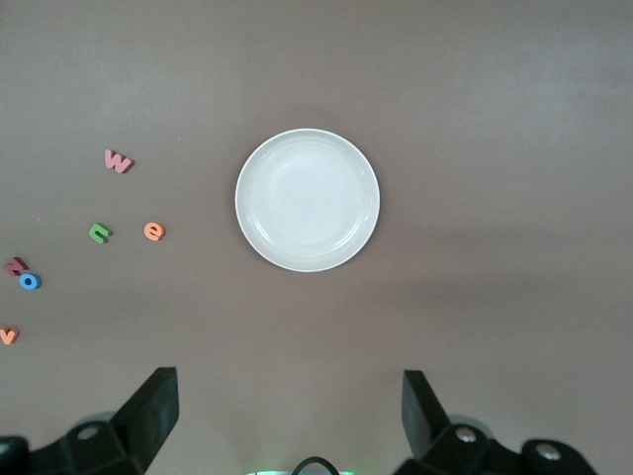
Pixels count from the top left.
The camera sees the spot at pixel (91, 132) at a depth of 523 mm.
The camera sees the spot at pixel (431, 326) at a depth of 597 mm.
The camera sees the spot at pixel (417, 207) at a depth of 554 mm.
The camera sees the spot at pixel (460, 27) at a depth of 500 mm.
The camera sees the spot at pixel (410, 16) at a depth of 496 mm.
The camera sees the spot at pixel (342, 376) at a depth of 617 mm.
